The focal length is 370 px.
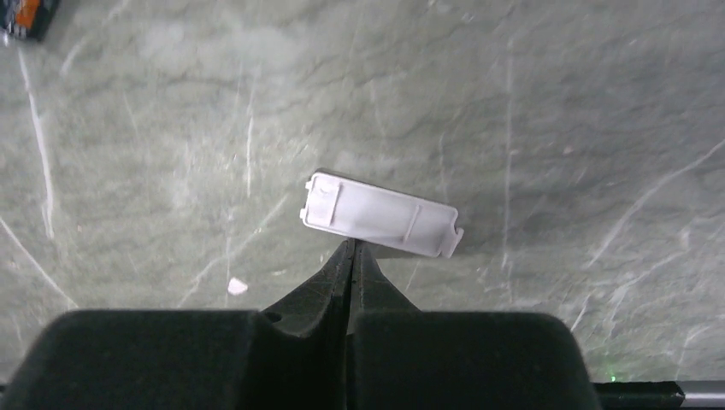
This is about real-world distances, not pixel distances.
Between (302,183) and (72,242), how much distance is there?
0.356ft

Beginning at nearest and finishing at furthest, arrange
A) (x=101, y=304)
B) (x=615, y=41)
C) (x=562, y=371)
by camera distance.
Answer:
(x=562, y=371) < (x=615, y=41) < (x=101, y=304)

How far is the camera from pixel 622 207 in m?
0.136

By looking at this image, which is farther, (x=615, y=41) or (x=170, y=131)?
(x=170, y=131)

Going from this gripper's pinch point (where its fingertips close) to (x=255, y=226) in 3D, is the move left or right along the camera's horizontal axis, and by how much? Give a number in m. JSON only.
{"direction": "left", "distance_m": 0.040}

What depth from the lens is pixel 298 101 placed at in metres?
0.122

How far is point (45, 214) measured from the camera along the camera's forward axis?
0.498 ft

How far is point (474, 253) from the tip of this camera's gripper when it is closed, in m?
0.048

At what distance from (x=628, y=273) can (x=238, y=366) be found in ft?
0.557

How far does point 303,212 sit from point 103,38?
8.5 centimetres

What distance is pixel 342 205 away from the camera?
0.142 meters

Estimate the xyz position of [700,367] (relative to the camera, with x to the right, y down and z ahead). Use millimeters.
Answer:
(161, 80, 179)

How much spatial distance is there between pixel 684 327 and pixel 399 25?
0.181 m

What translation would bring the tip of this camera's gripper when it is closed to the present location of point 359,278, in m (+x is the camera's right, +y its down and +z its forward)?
(0.003, 0.002, -0.049)

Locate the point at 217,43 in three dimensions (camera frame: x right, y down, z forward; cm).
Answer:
(-4.7, -4.9, 11.4)

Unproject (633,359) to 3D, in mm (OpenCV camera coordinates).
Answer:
(128, 76, 178)

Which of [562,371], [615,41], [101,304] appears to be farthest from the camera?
[101,304]

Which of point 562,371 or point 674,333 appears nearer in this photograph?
point 562,371

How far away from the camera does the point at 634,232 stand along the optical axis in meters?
0.142

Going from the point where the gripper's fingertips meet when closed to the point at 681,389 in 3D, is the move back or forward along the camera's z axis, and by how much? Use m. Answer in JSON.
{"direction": "forward", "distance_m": 0.040}

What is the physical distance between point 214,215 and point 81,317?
0.120 m

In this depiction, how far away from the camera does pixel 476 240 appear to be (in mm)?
147

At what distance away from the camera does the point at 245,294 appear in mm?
169

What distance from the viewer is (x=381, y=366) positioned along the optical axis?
0.100 ft

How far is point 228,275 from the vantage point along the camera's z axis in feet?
0.537

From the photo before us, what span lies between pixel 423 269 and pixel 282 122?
8.2cm

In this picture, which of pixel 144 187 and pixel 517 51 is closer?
pixel 517 51
